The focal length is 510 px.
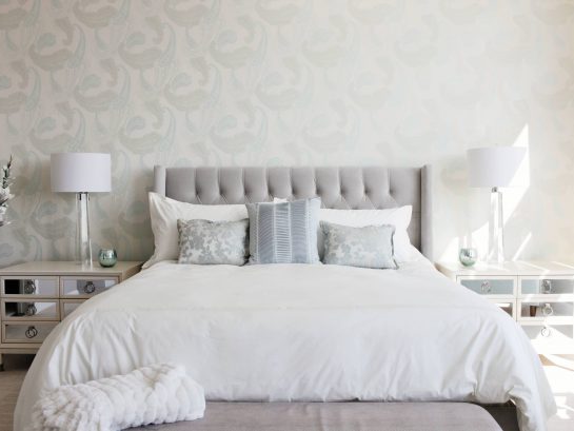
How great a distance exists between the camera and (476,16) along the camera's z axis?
148 inches

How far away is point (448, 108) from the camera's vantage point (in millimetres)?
3800

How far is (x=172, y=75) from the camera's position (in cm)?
387

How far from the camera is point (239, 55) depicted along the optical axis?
3.85 metres

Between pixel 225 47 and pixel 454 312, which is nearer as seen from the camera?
pixel 454 312

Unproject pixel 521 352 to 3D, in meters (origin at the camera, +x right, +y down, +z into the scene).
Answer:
(0.92, 0.54, 1.99)

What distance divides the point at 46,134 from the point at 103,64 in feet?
2.25

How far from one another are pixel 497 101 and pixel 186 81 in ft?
7.65

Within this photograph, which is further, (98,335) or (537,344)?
(537,344)

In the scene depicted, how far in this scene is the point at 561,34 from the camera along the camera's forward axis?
12.2 feet

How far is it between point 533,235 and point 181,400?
10.0 feet

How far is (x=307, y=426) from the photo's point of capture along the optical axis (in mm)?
1767

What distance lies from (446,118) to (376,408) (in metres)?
2.55

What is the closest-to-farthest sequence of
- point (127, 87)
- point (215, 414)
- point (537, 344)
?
point (215, 414) < point (537, 344) < point (127, 87)

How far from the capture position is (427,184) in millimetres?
3693

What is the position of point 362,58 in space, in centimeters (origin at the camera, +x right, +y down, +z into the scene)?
(57, -117, 382)

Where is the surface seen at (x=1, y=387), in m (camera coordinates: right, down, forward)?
(-1.73, 1.04, 3.13)

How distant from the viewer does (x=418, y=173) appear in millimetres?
3756

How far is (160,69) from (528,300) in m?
3.07

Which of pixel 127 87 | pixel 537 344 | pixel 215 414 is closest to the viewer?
pixel 215 414

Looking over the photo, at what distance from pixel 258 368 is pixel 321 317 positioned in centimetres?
31

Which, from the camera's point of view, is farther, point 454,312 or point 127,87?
point 127,87

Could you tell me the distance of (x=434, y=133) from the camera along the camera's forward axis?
12.5 ft
